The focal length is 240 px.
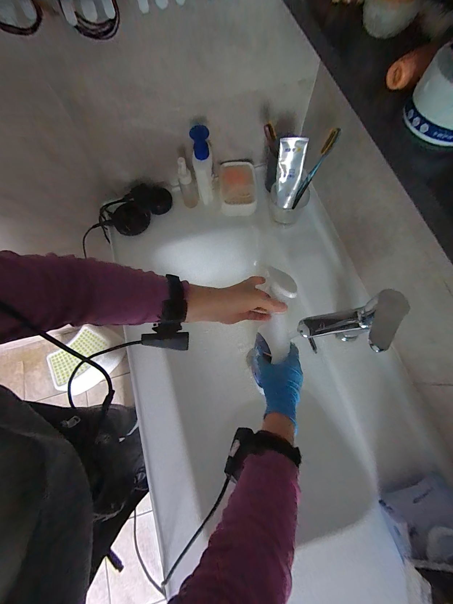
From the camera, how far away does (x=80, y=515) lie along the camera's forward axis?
24.9cm

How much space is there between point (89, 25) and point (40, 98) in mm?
191

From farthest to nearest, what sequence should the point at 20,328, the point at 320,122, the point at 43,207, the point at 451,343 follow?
the point at 43,207 > the point at 320,122 > the point at 451,343 > the point at 20,328

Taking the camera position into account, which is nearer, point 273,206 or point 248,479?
point 248,479

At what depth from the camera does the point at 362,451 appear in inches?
17.68

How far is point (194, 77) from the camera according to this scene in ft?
1.369

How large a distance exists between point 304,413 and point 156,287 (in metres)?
0.416

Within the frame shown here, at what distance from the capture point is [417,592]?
0.306 metres

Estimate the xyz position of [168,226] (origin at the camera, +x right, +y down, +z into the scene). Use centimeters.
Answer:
(-15.0, -19.7, 63.1)

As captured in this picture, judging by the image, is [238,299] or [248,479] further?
[238,299]

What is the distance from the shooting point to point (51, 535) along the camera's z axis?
0.663 ft

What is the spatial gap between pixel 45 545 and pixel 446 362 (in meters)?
0.522

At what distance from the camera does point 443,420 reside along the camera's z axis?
0.393 meters

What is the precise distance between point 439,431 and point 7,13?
767 millimetres

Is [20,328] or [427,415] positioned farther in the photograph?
[427,415]

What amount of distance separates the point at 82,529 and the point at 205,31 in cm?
64.7

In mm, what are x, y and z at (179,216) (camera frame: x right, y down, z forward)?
(-121, -218, 618)

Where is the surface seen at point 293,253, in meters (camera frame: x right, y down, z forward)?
(0.161, -0.117, 0.586)

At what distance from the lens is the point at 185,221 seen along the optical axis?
2.046ft

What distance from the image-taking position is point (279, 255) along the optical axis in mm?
600

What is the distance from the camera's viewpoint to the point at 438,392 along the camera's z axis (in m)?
0.399

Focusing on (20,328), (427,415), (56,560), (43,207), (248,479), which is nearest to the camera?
(56,560)

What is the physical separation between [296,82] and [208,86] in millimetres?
181
